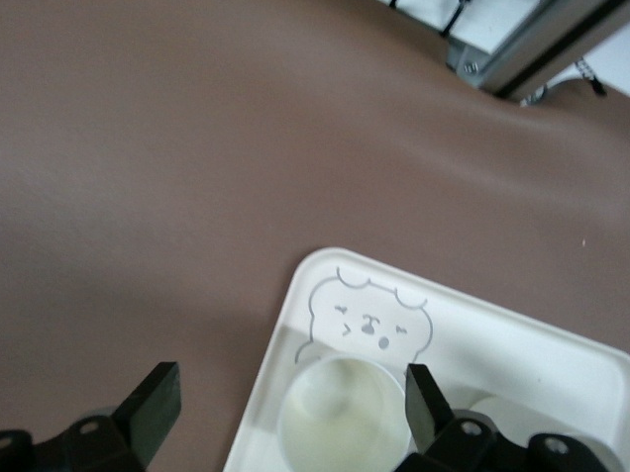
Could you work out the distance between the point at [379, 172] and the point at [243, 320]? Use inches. It comes to 6.4 in.
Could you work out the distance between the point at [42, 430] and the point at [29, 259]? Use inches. It comes to 4.8 in.
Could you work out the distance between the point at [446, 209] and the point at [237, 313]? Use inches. It comes to 7.5 in.
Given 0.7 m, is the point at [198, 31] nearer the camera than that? Yes.
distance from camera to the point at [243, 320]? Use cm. Looks like 29.3 cm.
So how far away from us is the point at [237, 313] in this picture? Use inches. Around 11.6 in.
